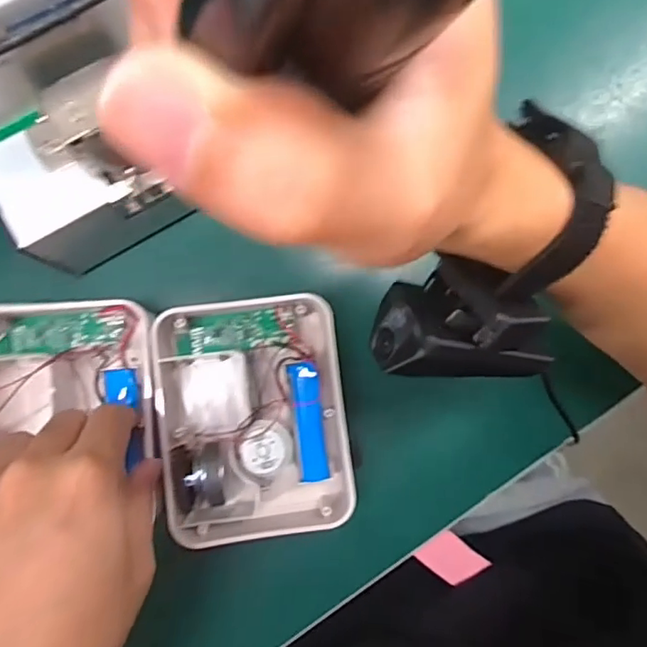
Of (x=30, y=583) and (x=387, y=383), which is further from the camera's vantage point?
(x=387, y=383)

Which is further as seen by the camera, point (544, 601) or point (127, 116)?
point (544, 601)

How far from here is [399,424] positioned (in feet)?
1.182

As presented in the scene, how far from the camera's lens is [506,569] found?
0.400m

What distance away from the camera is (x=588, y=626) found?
33.2cm

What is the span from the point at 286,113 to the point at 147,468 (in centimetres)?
25.1

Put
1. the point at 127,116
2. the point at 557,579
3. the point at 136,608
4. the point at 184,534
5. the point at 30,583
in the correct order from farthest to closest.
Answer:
the point at 557,579 → the point at 184,534 → the point at 136,608 → the point at 30,583 → the point at 127,116

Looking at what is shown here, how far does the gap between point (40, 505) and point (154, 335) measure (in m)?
0.112

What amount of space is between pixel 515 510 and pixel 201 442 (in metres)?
0.254

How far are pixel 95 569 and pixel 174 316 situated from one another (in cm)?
13.8

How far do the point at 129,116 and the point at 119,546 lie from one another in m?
0.200

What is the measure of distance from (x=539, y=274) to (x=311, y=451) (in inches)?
6.98

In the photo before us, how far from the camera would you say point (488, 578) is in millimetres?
402

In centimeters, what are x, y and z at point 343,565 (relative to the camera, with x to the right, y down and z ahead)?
(1.2, 14.9, 35.2)

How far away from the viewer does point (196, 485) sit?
304mm

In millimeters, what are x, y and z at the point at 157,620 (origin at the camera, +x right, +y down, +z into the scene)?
(-88, 158, 304)

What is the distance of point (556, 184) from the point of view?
6.89 inches

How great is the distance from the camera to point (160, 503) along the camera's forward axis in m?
0.300

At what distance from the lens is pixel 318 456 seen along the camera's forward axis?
0.325 m

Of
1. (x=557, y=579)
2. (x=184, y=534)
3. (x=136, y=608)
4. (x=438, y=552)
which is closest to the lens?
(x=136, y=608)

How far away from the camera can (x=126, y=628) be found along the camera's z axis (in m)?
0.231

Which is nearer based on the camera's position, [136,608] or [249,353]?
[136,608]

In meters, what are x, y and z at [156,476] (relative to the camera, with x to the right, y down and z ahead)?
(-0.086, 0.079, 0.295)
